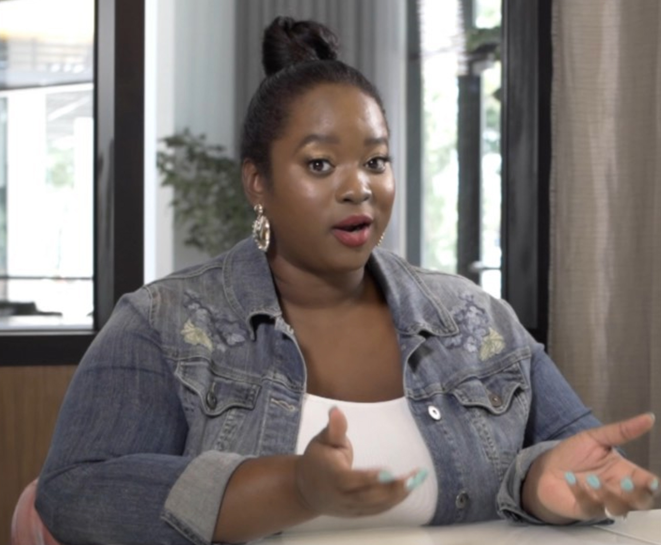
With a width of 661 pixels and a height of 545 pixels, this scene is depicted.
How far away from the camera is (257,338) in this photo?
5.11 ft

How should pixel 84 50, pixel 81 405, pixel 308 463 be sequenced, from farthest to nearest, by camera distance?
pixel 84 50
pixel 81 405
pixel 308 463

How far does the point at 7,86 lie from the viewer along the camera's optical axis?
2.84 meters

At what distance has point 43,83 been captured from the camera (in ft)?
9.36

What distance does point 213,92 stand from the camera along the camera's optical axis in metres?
3.30

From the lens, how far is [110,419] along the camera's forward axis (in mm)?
1403

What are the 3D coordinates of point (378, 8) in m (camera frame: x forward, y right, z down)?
(3.16, 0.13, -0.73)

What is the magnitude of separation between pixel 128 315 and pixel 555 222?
4.38 ft

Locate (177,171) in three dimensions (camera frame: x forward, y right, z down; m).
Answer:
(3.21, -0.43, -0.28)

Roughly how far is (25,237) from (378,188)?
155cm

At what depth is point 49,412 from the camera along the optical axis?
8.26ft

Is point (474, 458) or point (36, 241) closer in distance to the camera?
point (474, 458)

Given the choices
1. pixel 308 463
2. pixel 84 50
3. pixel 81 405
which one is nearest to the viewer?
pixel 308 463

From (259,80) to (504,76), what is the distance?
2.33 feet

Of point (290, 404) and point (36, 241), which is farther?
point (36, 241)

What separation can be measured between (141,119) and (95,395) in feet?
4.13

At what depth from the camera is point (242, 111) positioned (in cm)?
322

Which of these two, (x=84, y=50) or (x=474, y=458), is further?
(x=84, y=50)

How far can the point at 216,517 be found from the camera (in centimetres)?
126

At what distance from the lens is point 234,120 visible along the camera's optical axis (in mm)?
3225

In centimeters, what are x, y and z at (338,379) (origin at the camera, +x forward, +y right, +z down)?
(158, 1, 15)

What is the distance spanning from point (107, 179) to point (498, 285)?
3.40ft

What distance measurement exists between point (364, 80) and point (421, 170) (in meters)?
1.43
